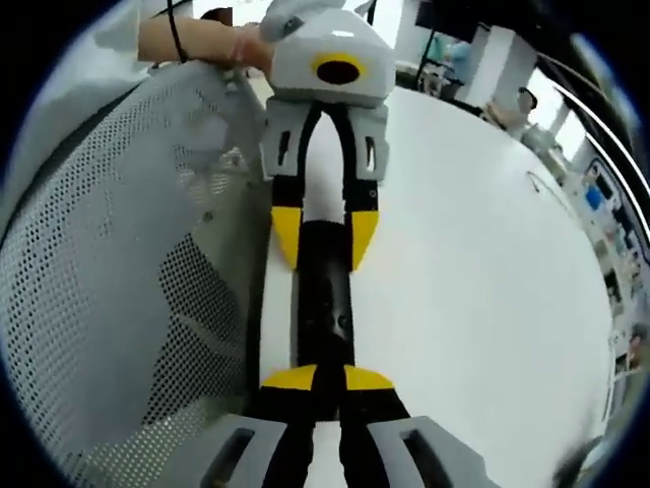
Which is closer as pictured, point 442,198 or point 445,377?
point 445,377

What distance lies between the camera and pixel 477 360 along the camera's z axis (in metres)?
0.15

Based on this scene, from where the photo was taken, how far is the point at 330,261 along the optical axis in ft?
0.51

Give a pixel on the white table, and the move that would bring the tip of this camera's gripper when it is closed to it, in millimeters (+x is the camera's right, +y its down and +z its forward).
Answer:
[477, 285], offset (148, -31, 56)

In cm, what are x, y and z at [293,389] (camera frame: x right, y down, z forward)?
(-1.3, 5.3, 7.7)

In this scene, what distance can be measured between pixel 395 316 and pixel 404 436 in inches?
4.75

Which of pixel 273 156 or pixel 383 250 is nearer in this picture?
pixel 273 156

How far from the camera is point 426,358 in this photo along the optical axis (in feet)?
0.48

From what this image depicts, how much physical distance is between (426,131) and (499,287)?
33.5cm

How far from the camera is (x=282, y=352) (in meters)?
0.14

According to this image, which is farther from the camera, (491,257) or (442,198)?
(442,198)

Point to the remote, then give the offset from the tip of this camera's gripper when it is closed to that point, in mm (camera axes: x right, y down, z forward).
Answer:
(323, 295), offset (-13, -33, 15)

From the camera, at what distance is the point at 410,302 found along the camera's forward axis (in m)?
0.17

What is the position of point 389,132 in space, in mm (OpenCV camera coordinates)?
(111, -224, 314)

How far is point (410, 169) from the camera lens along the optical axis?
26.2 cm

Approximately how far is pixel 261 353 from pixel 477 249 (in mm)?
247

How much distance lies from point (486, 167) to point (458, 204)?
0.22m

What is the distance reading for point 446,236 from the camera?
209 millimetres

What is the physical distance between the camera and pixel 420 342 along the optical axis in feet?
0.50
